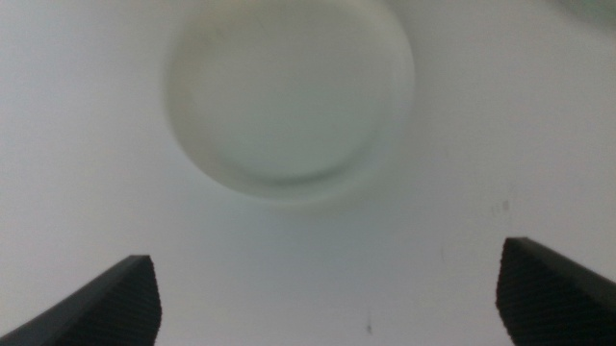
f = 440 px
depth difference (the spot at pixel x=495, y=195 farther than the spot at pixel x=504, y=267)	8 inches.
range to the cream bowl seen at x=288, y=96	13 inches.
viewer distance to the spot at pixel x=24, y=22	14 inches.
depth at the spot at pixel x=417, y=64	13 inches.
